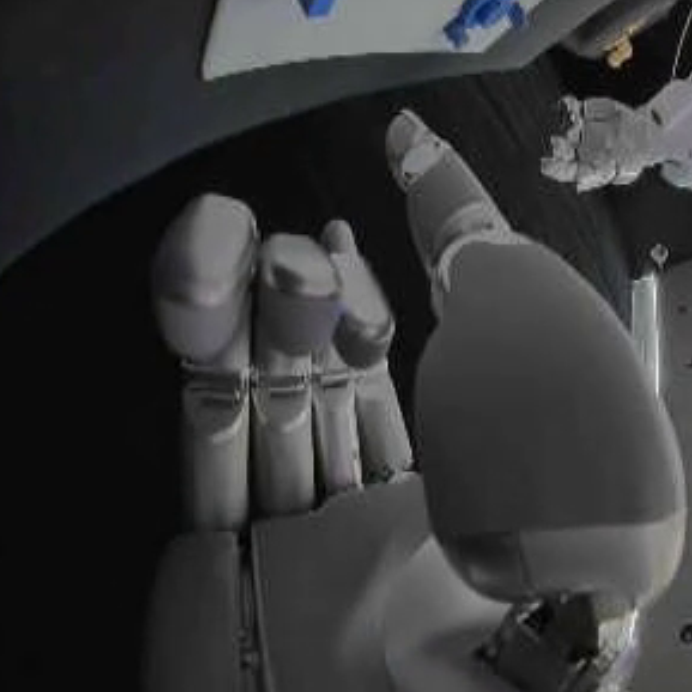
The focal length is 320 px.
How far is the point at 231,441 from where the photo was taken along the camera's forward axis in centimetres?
8.3

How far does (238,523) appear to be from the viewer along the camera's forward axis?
0.282ft

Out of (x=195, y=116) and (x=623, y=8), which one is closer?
(x=195, y=116)

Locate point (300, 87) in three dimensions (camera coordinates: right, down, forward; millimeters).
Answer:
(-43, -163, 225)

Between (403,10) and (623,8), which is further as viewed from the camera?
(623,8)

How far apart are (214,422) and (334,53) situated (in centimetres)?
21.8

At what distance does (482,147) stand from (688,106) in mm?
927

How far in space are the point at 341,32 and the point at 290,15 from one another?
5.2cm

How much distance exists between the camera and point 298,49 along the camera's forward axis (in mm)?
171

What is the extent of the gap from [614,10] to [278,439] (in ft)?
5.160

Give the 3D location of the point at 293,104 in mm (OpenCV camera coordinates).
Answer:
(-51, -161, 243)

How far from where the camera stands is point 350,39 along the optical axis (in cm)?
18.9

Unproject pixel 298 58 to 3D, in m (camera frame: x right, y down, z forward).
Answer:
(-0.039, -0.150, 0.180)

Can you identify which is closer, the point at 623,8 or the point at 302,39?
the point at 302,39

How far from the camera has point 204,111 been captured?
0.596 feet

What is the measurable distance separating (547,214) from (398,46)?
4.580 feet

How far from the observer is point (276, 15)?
0.135 m

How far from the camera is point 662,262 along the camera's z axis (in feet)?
6.361

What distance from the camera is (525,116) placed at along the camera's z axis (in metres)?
1.268

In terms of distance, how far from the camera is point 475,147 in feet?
3.281

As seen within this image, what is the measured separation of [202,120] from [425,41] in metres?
0.213
